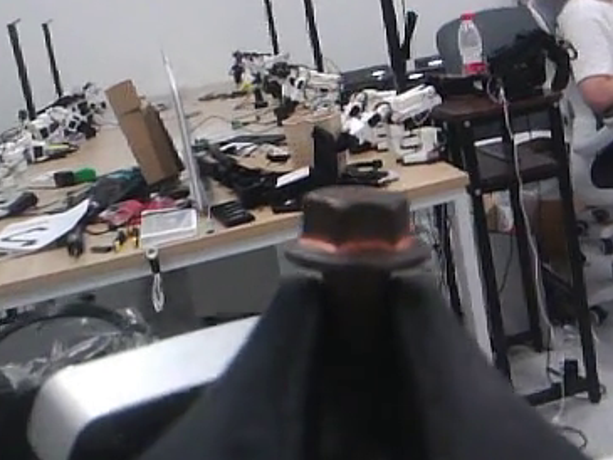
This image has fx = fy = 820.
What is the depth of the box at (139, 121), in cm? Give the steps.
True size ≈ 31.5 cm
Edges: (122, 83), (167, 179)
Size in the image = √((167 - 122)² + (179 - 83)²) = 106 px
Depth = focal length · true size / size in the image = 820 · 31.5 / 106 = 243.7 cm
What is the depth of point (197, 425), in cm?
8.0
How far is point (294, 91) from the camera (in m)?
3.39
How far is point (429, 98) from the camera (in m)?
2.14
